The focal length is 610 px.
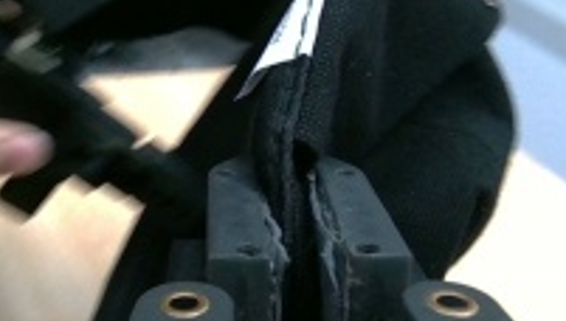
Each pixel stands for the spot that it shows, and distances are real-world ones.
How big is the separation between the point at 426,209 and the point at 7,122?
0.136 metres

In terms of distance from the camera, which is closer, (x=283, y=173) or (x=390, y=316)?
(x=390, y=316)

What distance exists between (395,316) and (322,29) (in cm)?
6.3

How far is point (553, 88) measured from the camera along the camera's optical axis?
144.0 centimetres

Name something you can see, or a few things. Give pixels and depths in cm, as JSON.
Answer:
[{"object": "doubled hem", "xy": [285, 139], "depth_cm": 11.2}, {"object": "white label", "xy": [305, 7], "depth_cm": 13.0}]

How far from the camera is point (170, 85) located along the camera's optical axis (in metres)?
0.488

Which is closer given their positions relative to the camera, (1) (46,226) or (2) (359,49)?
(2) (359,49)

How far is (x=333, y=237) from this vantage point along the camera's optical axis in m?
0.090

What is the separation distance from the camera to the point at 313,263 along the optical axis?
3.77 inches

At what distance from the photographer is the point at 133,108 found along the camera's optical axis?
443 mm

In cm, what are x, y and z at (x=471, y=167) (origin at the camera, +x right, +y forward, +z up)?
(4.3, 14.7, -0.2)

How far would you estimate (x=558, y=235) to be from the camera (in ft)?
1.559

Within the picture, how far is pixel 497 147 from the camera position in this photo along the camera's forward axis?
0.148 m

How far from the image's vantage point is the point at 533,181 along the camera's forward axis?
0.534 m

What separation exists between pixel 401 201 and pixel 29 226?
0.241m

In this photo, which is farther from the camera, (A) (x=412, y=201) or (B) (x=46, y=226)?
(B) (x=46, y=226)

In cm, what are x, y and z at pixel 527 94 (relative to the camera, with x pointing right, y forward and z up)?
(56.6, 148.5, 15.4)

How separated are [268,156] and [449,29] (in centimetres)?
5.6
